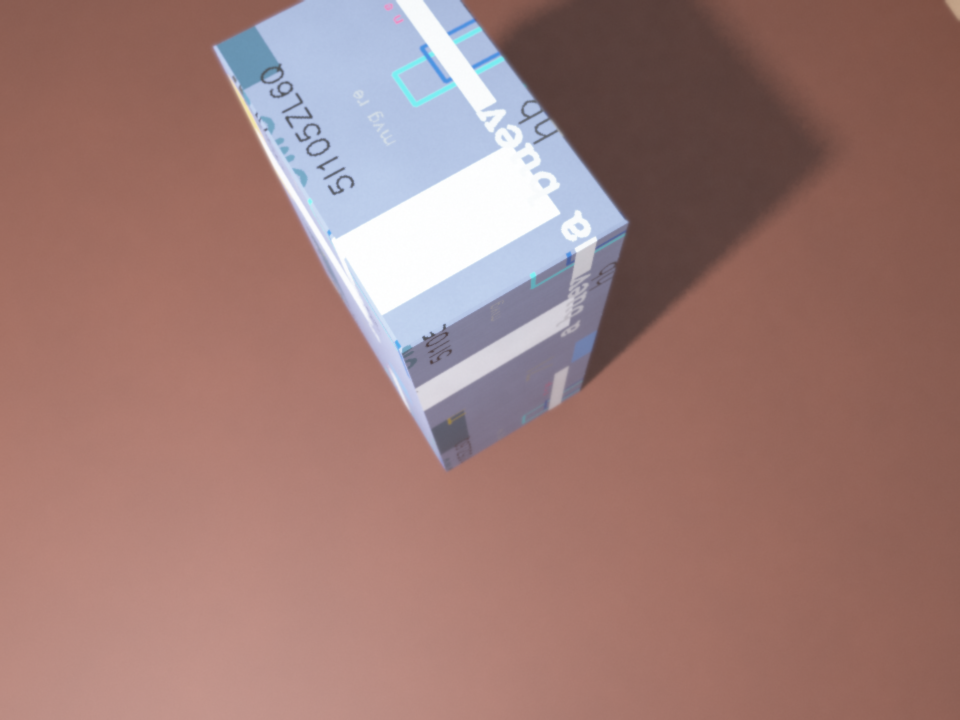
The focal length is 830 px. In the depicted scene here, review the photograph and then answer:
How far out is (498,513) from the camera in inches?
13.26

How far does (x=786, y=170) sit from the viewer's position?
38.2 cm

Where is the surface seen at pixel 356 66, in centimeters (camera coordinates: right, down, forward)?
(-3.3, -7.9, 22.3)

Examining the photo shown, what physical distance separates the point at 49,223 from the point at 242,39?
0.21 metres

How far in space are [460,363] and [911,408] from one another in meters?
0.22

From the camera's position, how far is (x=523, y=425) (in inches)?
13.65

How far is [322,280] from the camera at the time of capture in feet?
1.22

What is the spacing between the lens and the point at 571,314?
9.75 inches

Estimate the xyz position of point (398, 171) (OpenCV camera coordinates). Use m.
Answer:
(-0.021, -0.048, 0.212)

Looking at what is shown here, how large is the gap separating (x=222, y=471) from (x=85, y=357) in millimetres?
83

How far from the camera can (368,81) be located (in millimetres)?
221

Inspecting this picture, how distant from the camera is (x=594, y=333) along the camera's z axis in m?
0.28

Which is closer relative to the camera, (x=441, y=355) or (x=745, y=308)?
(x=441, y=355)

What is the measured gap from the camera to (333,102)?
0.22 metres

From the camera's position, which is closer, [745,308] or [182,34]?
[745,308]

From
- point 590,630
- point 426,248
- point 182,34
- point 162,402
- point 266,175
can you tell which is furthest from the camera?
point 182,34

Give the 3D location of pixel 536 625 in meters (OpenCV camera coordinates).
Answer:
(0.022, 0.103, 0.323)

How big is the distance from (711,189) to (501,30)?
0.433ft

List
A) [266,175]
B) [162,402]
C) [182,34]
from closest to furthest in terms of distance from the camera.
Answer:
[162,402] < [266,175] < [182,34]

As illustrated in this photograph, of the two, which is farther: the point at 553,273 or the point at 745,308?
the point at 745,308

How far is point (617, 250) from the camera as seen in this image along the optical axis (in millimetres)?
221

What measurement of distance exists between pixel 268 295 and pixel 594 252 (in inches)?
7.92
